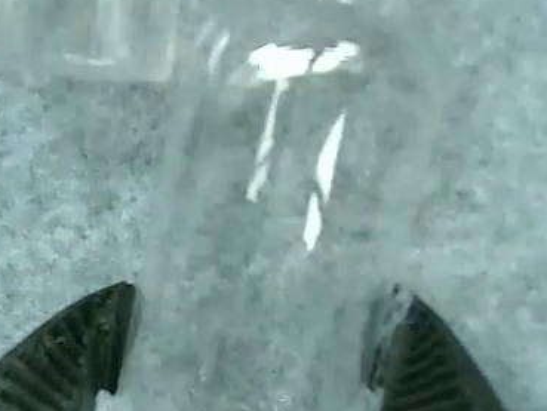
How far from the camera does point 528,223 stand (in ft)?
0.41

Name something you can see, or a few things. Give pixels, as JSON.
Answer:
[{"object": "clear capless bottle", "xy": [276, 270]}]

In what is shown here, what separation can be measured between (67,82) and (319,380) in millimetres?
81

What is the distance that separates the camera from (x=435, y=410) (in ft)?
0.32

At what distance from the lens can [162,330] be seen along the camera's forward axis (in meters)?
0.14

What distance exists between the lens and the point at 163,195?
0.14 meters

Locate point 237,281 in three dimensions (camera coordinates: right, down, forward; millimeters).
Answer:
(-7, 15, 136)

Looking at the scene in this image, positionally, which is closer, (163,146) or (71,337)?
(71,337)

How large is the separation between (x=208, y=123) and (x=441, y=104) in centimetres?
4.4

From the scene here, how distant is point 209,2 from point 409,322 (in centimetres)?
7.1

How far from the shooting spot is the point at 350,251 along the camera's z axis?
0.13 m

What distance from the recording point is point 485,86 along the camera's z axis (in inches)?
4.82

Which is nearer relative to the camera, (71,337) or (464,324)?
(71,337)

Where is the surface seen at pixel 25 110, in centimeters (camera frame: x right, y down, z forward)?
(-5.4, -2.1, 14.2)

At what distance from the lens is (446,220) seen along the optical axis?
0.13 m

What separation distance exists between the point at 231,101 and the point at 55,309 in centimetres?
6.1

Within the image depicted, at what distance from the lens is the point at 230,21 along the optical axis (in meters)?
0.13
